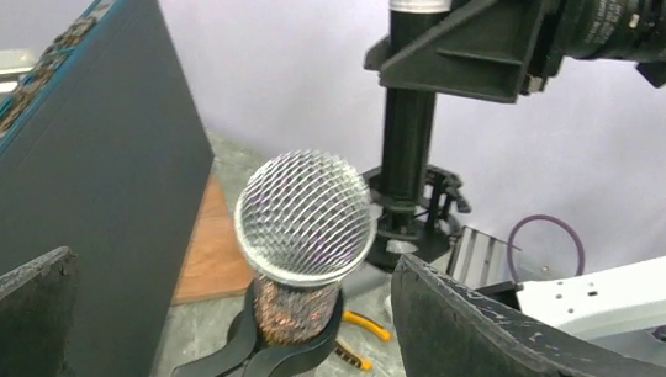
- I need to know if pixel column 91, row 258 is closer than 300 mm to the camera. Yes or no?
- no
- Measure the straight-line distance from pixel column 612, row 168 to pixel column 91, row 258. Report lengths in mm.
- Straight line: 680 mm.
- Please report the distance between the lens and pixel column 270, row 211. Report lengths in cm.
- Looks like 18.6 cm.
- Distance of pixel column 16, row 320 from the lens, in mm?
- Maybe 100 mm.
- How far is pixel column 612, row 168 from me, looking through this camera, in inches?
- Estimated at 30.6 in.
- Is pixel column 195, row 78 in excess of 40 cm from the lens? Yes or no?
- yes
